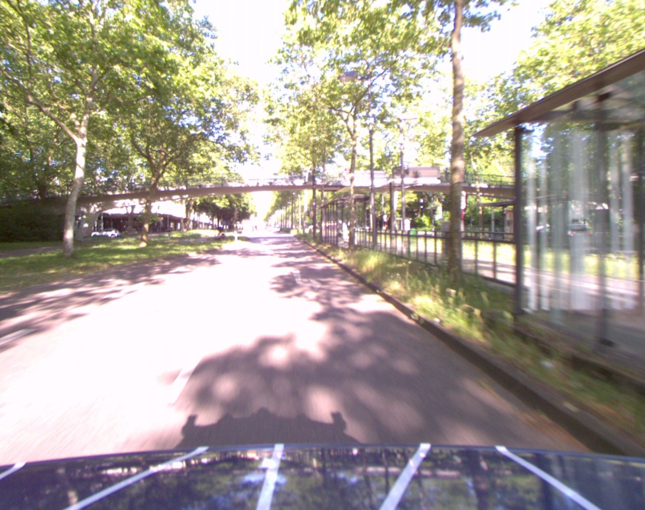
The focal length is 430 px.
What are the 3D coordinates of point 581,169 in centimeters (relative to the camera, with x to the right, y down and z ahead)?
(296, -101, 527)

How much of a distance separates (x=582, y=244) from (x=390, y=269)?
5469mm

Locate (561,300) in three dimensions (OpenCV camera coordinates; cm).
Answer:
(236, 44, 462)

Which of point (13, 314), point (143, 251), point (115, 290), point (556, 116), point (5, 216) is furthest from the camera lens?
point (5, 216)

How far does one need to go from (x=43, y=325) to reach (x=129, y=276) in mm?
7593

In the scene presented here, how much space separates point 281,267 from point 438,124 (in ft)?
69.6

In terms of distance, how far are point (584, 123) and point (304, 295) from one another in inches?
259

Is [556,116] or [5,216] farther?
[5,216]

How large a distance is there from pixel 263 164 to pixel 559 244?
1036 inches

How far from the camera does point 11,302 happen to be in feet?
32.0

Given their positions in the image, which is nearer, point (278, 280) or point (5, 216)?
point (278, 280)

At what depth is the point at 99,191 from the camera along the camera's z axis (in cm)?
3609

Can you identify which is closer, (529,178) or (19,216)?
(529,178)

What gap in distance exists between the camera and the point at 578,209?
17.3ft

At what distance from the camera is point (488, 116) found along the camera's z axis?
30903 mm

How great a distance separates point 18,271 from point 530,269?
16319 mm

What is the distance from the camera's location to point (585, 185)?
17.2ft

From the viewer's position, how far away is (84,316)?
824 cm

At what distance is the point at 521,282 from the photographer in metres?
5.19

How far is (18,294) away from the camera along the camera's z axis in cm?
1073

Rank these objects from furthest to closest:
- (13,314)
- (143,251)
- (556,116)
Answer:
(143,251)
(13,314)
(556,116)

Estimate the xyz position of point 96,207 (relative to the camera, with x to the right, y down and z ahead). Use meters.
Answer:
(-21.71, -4.54, 39.25)

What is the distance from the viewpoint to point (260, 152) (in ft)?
93.7
